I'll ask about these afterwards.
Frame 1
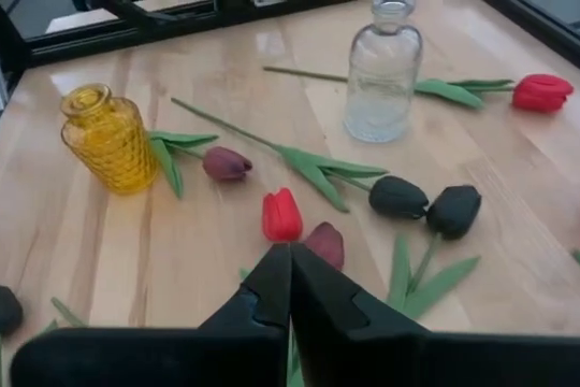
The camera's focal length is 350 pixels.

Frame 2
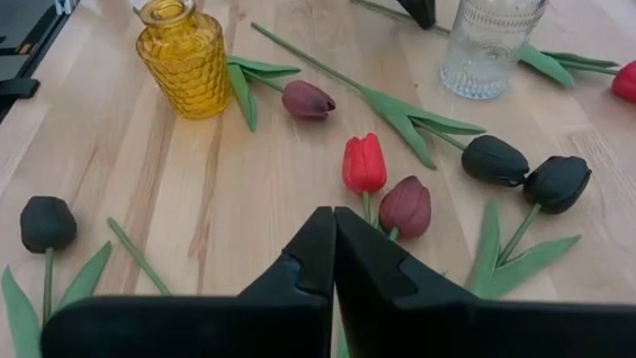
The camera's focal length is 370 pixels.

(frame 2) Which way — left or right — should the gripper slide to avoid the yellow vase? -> Right
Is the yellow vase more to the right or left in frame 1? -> Left
